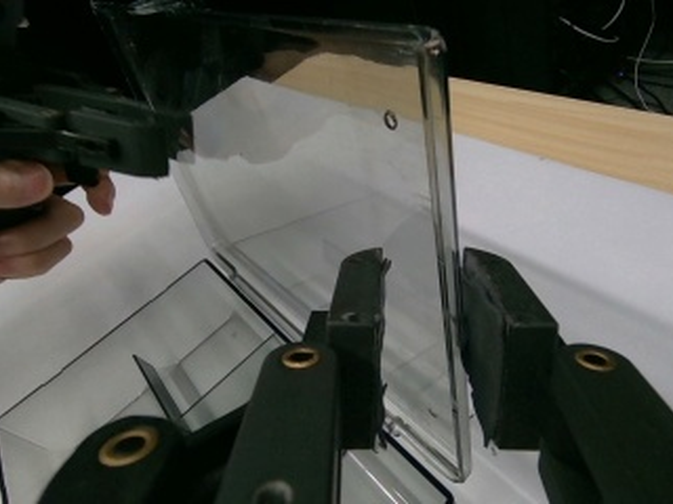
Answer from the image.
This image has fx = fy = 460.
Relative to the camera, the spot at pixel (238, 326) sits at a depth of 277 millimetres.
The depth of the spot at pixel (566, 141) is 319 millimetres.
Looking at the spot at pixel (287, 137) and the spot at pixel (26, 299), the one further back is the spot at pixel (26, 299).
The real-world distance between the spot at pixel (608, 74) and the spot at pixel (287, 137) is approximately 1586 millimetres.
